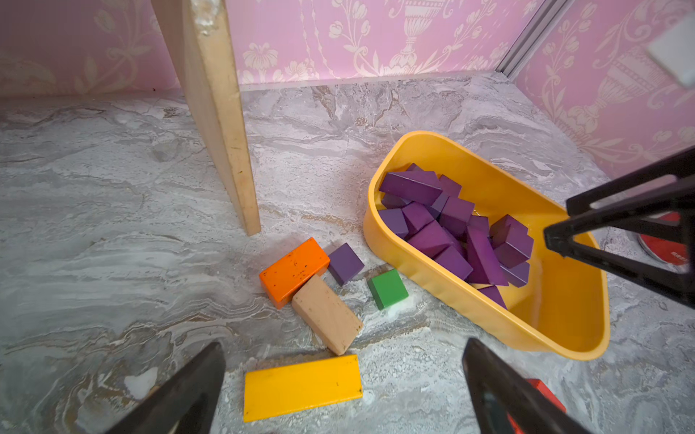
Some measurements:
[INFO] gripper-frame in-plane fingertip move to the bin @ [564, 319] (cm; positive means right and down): (22, 11)
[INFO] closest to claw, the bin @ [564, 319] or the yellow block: yellow block
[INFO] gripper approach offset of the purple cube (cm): 14
